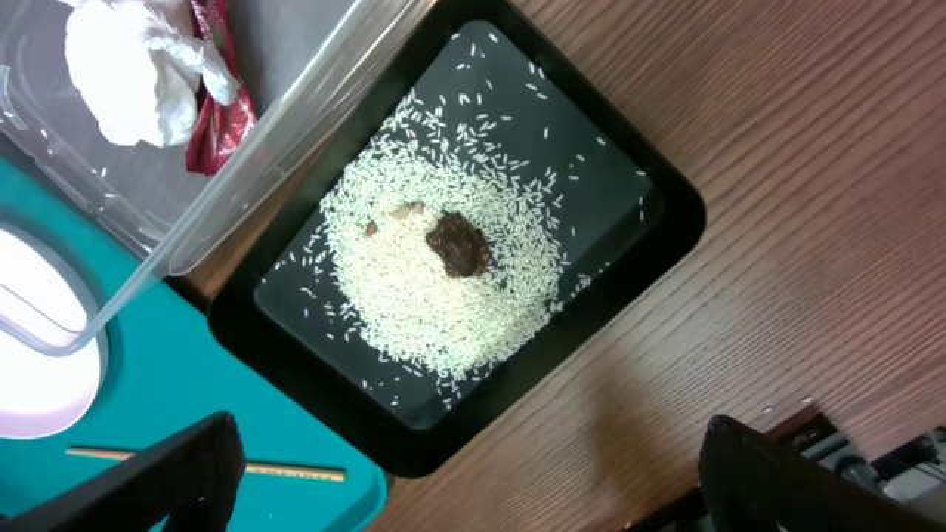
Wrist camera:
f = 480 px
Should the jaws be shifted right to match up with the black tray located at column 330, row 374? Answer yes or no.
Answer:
No.
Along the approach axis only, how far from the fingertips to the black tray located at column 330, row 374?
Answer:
The along-axis distance from the fingertips to the black tray located at column 330, row 374 works out to 8.6 in.
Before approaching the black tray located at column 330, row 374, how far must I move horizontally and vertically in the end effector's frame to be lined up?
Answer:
The in-plane displacement from the gripper axis to the black tray located at column 330, row 374 amounts to 4.1 in to the left and 6.0 in down.
